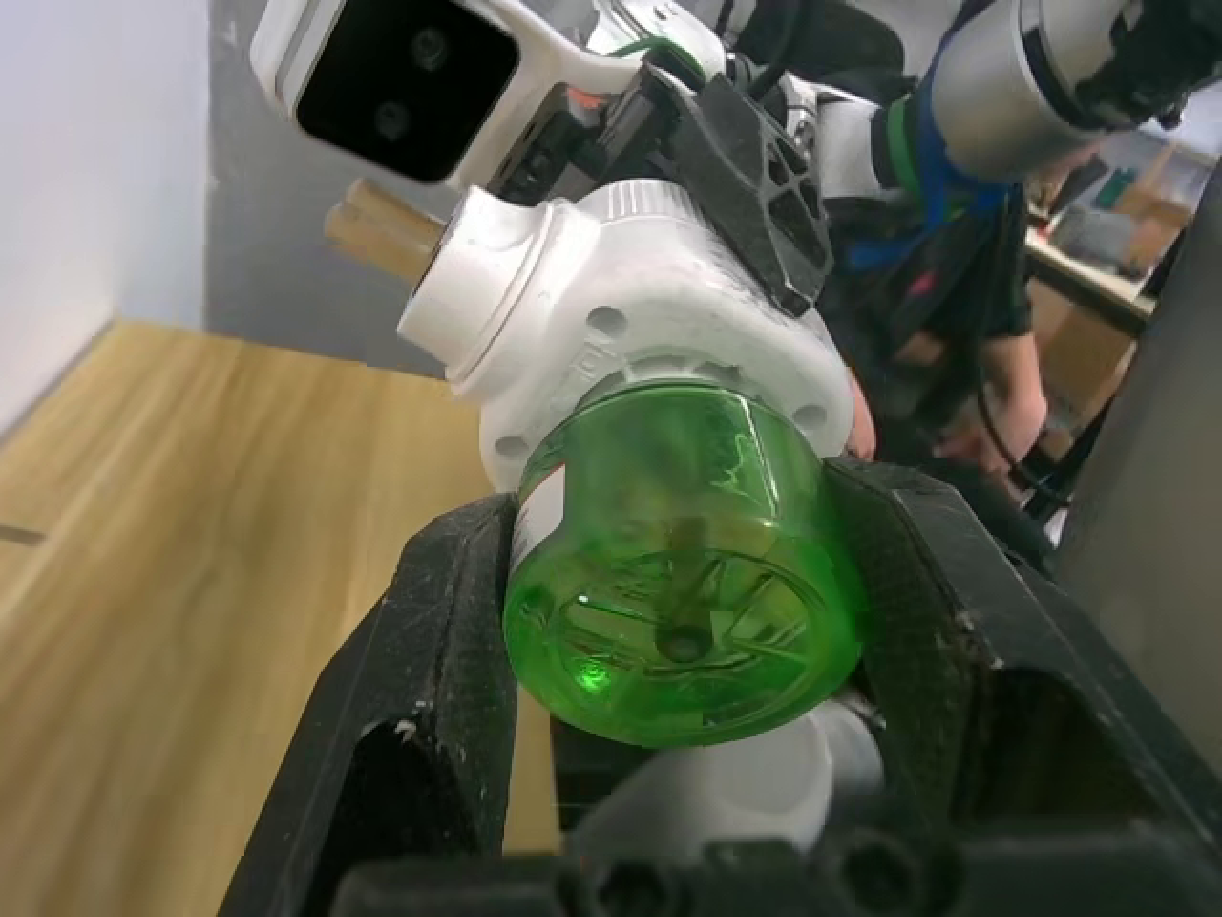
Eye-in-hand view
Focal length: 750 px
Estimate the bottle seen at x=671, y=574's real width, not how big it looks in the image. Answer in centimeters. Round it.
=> The estimated width of the bottle seen at x=671, y=574 is 4 centimeters.
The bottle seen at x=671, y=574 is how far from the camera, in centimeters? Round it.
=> The bottle seen at x=671, y=574 lies at roughly 8 centimeters from the camera.
